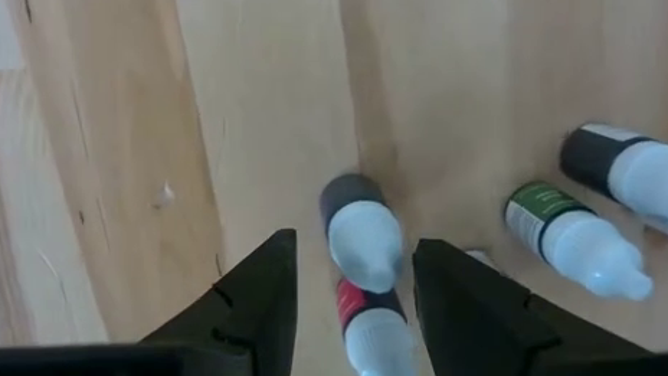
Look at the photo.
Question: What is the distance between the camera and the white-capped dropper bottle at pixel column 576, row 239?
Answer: About 113 mm.

